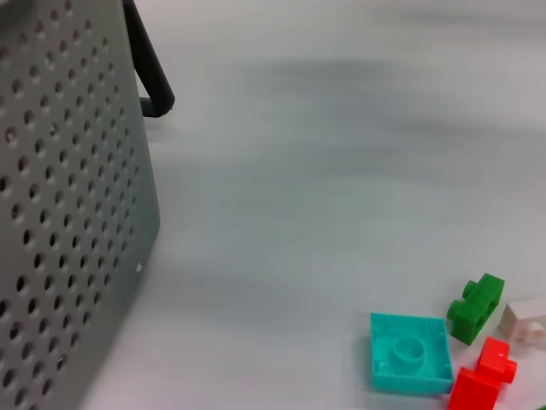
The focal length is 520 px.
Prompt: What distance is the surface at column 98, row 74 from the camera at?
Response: The surface at column 98, row 74 sits about 201 mm away.

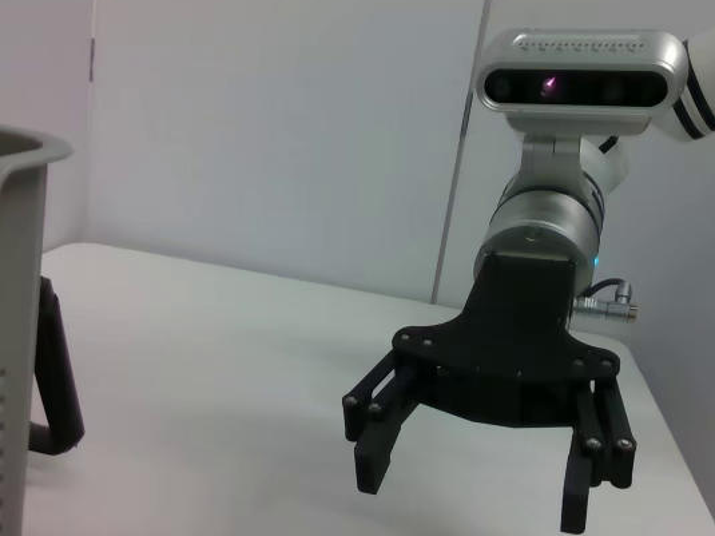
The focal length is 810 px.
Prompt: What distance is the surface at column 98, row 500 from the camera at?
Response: The surface at column 98, row 500 sits about 417 mm away.

